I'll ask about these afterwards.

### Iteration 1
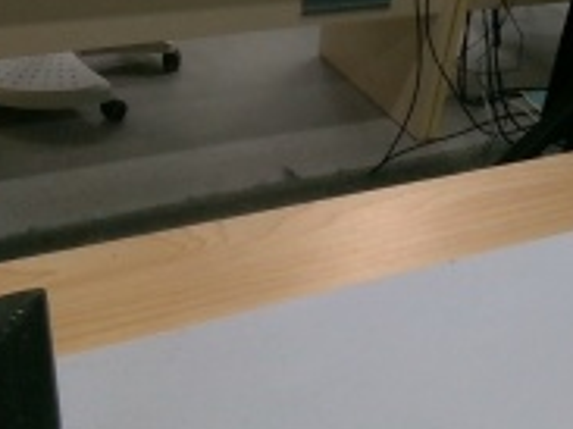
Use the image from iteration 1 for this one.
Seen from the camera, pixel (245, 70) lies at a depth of 2.0 metres.

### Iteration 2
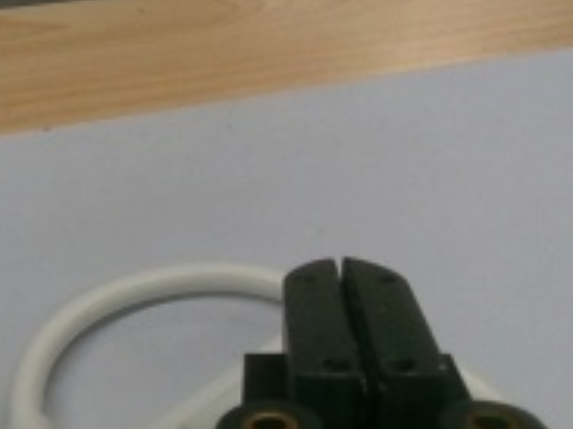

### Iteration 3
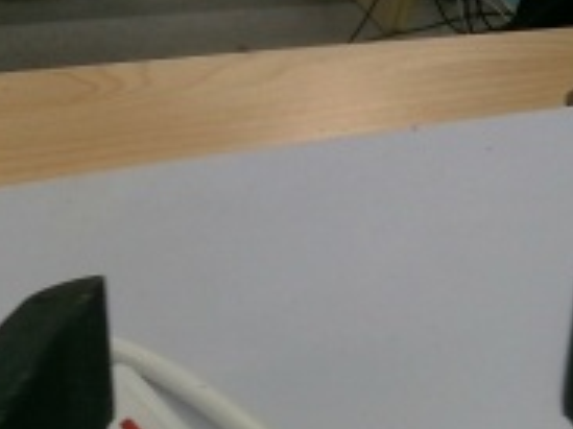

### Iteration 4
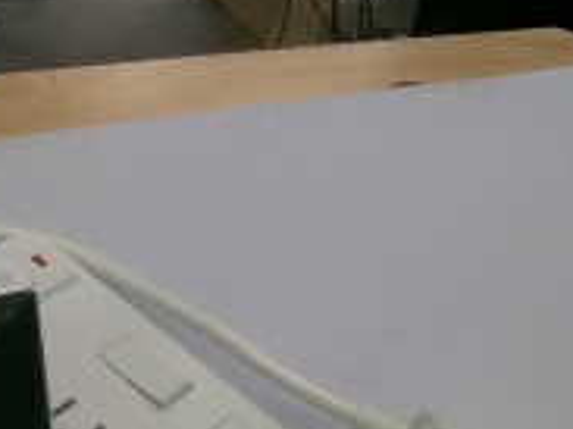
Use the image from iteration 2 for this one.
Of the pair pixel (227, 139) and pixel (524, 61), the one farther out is pixel (524, 61).
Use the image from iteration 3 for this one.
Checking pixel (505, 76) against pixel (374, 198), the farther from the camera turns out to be pixel (505, 76).
